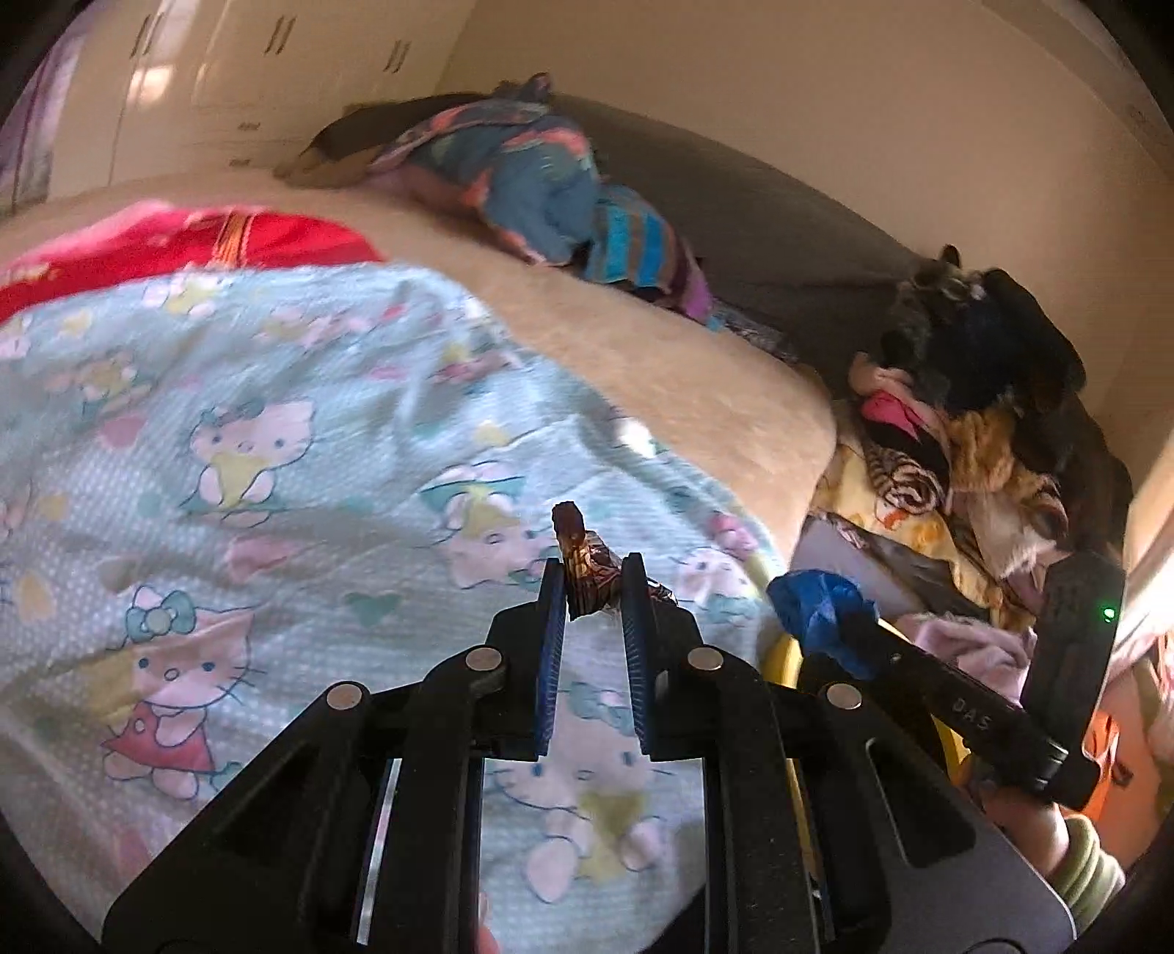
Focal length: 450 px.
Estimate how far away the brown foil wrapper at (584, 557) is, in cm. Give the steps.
True size ≈ 1.4 cm
Edge pixels: (564, 561), (613, 552)
Apparent size = √((613 - 564)² + (561 - 552)²) = 50 px
Depth = focal length · true size / apparent size = 450 · 1.4 / 50 = 12.6 cm
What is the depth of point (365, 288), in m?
0.447
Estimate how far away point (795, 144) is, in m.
1.339
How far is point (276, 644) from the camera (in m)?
0.162
